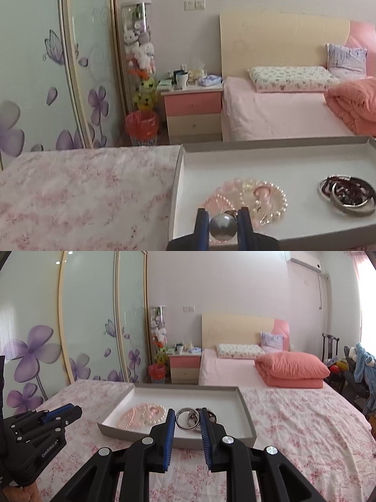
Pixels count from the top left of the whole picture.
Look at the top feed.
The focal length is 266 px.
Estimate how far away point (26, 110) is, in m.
0.931
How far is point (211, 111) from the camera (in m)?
2.031
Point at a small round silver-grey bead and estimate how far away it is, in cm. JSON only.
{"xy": [223, 230], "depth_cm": 12.4}
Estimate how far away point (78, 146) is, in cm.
143.7
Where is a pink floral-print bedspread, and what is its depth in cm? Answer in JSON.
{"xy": [51, 216], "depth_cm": 30.1}
